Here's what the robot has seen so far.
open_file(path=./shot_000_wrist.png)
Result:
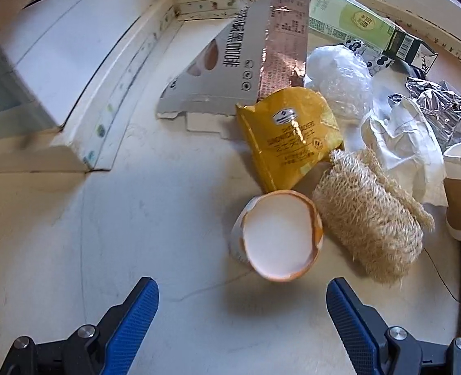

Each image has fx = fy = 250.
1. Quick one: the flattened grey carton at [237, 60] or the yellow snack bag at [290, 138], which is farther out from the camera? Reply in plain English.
The flattened grey carton is more distant.
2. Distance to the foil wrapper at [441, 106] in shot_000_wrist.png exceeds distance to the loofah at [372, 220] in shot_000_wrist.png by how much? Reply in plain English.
Close to 3.7 cm.
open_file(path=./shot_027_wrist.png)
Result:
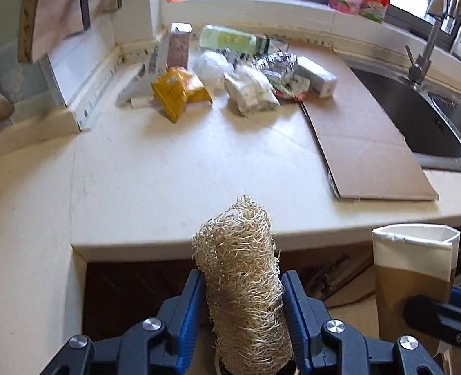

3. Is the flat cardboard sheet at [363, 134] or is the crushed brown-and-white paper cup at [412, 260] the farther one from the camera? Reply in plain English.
That would be the flat cardboard sheet.
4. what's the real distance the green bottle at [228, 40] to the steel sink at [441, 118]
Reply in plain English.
About 55.6 cm apart.
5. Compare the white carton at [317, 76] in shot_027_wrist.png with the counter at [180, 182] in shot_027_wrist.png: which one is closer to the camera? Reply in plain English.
Closer: the counter
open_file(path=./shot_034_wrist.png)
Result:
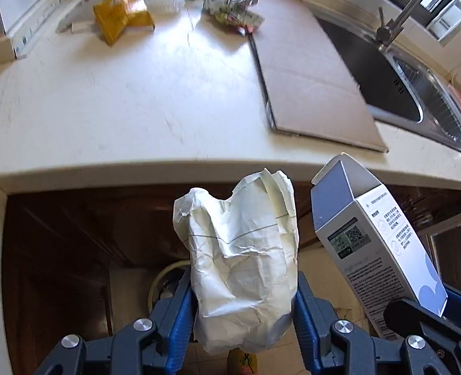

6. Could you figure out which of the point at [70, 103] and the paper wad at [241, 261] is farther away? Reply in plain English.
The point at [70, 103], I'd say.
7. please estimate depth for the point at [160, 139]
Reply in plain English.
Somewhere near 21.1 cm.
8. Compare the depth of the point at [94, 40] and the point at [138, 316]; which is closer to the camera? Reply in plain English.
Should be the point at [94, 40].
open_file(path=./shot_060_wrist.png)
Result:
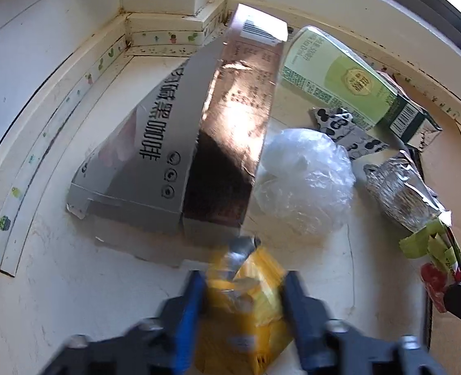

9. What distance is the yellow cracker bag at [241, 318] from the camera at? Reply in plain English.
About 8.7 cm from the camera.
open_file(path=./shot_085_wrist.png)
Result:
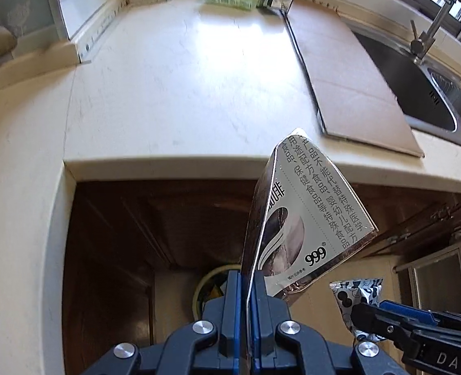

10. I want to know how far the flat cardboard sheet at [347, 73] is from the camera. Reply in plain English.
Its depth is about 33.6 cm.
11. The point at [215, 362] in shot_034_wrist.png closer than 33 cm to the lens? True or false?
false
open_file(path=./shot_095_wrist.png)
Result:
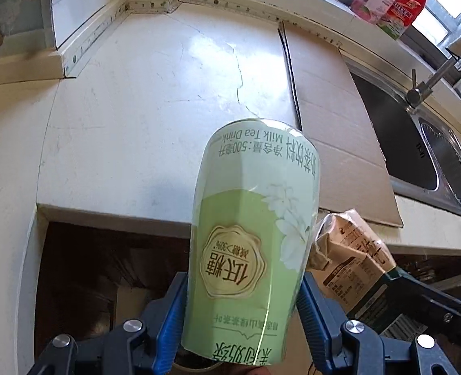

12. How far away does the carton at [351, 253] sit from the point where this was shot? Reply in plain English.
It's about 13.2 cm away.
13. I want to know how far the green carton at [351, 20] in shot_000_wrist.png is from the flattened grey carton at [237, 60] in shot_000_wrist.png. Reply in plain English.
That's roughly 17.1 cm.
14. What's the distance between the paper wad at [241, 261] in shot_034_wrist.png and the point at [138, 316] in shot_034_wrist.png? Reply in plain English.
I get 84.6 cm.
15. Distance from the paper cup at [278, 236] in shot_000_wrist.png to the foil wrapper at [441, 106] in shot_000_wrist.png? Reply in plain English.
Estimated: 19.7 cm.
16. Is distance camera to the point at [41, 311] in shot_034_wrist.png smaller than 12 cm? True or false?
false
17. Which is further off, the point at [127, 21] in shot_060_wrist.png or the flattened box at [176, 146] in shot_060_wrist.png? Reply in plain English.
I think the point at [127, 21] in shot_060_wrist.png.
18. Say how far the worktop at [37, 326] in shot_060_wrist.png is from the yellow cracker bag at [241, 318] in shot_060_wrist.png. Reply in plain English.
~13.4 cm
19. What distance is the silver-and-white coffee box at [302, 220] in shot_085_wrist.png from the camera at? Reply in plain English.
15.9 cm from the camera.
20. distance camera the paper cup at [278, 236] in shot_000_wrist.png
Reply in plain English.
The camera is 13.8 cm from the paper cup at [278, 236] in shot_000_wrist.png.
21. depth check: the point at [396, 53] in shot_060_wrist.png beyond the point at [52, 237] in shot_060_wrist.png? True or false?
true
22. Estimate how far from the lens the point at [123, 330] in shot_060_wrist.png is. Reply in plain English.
11.7 cm from the camera.
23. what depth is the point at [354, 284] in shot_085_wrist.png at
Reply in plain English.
That's 16.7 cm.
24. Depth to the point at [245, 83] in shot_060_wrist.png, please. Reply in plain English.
Roughly 12.2 cm from the viewpoint.
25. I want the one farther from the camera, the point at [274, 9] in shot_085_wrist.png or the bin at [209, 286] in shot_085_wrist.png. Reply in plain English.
The bin at [209, 286] in shot_085_wrist.png is deeper.
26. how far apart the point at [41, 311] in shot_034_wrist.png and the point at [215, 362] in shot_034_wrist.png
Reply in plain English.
About 74.7 cm apart.
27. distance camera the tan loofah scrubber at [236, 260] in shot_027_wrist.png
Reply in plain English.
9.7 cm from the camera.
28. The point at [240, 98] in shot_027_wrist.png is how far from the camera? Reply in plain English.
31.8 cm or so.
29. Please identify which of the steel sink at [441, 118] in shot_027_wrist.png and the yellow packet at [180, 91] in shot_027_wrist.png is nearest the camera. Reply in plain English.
The yellow packet is closest.
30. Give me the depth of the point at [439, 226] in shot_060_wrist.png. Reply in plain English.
It's 11.4 cm away.
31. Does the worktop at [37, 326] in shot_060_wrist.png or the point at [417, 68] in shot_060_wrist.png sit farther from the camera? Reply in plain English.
I think the point at [417, 68] in shot_060_wrist.png.
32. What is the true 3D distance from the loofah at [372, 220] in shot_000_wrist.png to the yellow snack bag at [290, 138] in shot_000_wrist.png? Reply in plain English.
Best guess: 6.7 cm.
